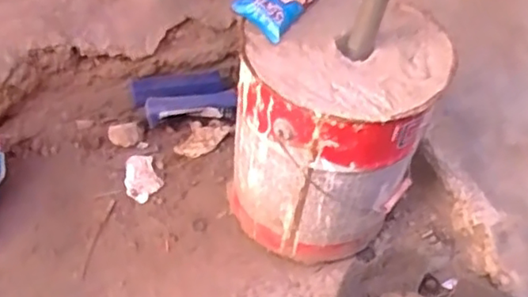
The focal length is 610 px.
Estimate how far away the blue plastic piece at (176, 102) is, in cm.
121.4
